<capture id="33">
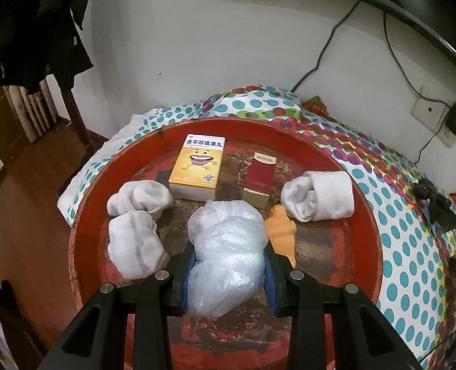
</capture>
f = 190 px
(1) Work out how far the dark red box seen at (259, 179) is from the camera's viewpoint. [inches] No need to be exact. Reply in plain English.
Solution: About 8 inches.
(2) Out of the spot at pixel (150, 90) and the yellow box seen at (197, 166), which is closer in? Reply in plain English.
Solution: The nearer one is the yellow box seen at (197, 166).
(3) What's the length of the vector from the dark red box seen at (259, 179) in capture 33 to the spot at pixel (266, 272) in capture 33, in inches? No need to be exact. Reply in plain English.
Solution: Estimated: 5 inches.
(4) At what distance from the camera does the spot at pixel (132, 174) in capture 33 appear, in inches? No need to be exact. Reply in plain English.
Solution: Somewhere near 9 inches.
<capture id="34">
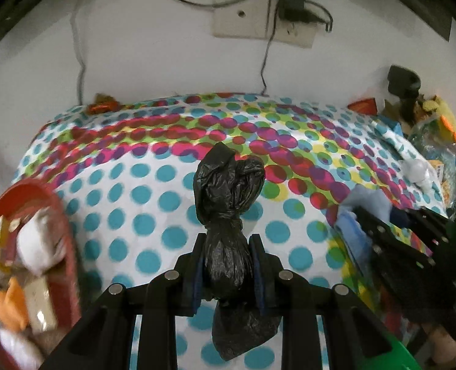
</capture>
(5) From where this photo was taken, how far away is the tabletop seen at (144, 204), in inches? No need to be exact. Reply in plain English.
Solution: 7 inches from the camera.
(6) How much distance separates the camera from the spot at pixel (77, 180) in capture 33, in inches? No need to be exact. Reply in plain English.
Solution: 15 inches or so.
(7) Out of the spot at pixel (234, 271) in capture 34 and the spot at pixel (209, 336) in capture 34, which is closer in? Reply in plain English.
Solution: The spot at pixel (234, 271) in capture 34 is nearer.
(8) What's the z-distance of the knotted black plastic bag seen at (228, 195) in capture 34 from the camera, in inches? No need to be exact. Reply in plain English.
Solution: 5 inches from the camera.
